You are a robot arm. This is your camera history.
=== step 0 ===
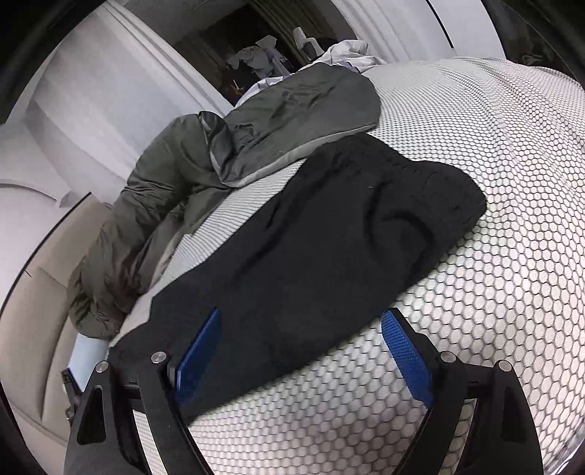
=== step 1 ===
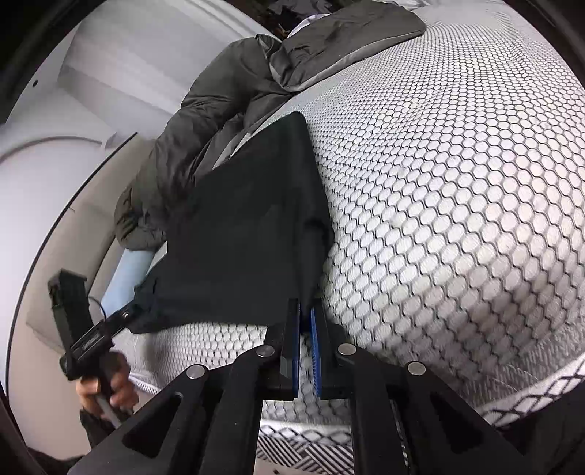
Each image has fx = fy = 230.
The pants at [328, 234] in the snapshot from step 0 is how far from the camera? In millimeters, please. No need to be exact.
Approximately 228 millimeters.

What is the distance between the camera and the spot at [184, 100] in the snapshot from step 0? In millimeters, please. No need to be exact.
Roughly 1293 millimeters.

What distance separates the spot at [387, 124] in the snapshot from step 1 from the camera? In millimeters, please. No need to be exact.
188 millimeters.

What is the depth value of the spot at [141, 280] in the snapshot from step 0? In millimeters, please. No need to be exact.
Roughly 705 millimeters.

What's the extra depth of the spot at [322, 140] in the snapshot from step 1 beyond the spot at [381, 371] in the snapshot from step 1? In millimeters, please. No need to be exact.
I'd say 196 millimeters.

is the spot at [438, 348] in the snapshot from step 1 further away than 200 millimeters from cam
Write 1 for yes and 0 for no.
0

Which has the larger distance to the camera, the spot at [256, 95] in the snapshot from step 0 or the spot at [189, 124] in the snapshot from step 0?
the spot at [256, 95] in the snapshot from step 0

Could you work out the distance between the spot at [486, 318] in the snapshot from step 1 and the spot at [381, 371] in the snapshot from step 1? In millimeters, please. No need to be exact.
roughly 60 millimeters

